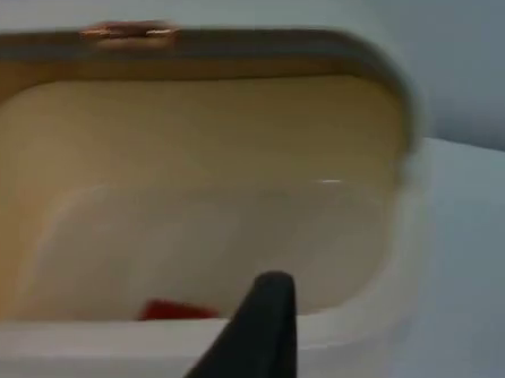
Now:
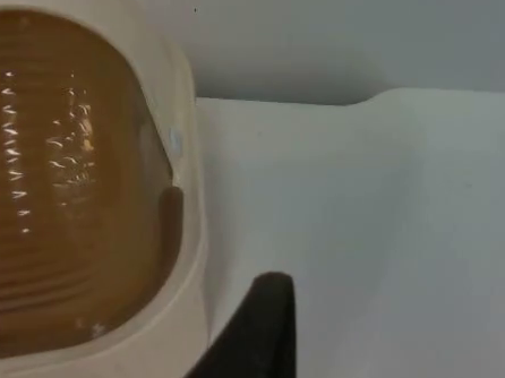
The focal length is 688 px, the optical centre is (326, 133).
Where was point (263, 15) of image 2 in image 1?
[480, 71]
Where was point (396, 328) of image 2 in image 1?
out of view
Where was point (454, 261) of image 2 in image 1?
out of view
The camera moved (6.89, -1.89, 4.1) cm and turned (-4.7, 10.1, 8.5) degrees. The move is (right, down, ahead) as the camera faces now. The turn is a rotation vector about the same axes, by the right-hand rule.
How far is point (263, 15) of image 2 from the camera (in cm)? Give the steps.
Same point in image 1: (480, 71)
Lens distortion: small
Corrected for the turn = (480, 71) rotated by (4.7, -10.1, -8.5) degrees = (343, 3)
Shift in x = 343 − 263 = 80 px
Pixels from centre = 343 − 326 = 17 px
Depth = (focal length × move right − pixels from centre × move ahead) ÷ shift = (688 × 6.89 − 17 × 4.1) ÷ 80 = (4740.32 − 69.7) ÷ 80 = 4670.62 ÷ 80 = 58.4 cm
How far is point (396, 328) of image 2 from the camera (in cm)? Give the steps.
Same point in image 1: out of view, so can't triangulate
Estimated depth ≈ 47.9 cm
